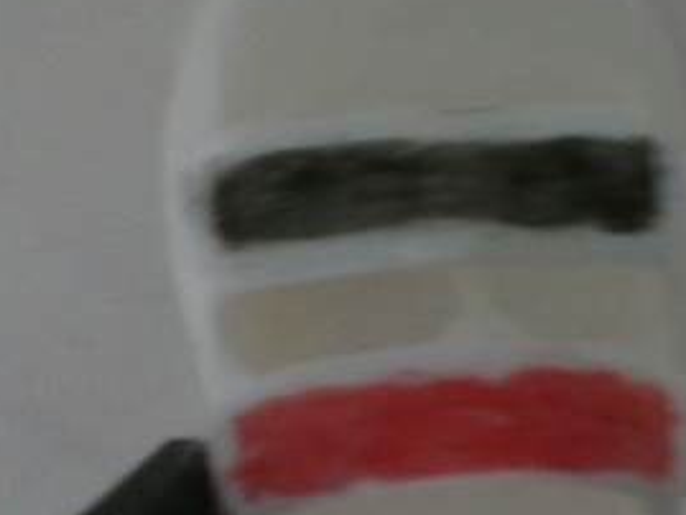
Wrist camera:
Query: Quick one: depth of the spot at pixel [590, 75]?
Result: approx. 10.9 centimetres
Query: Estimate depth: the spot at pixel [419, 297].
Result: approx. 10.5 centimetres
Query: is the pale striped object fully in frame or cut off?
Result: It's cut off, running out of the photo at the top and bottom.
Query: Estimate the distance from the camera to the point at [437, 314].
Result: approx. 10.5 centimetres
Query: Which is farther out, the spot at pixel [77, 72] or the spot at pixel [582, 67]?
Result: the spot at pixel [77, 72]
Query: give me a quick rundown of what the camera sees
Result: A blurry close-up of a white object with a rounded left edge, beige panels, and a black and a red band across it. It's against a plain grayish surface, and a dark shape pokes in at the bottom left.
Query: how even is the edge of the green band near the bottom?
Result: That band is red, not green, and its edges are wavy and uneven.
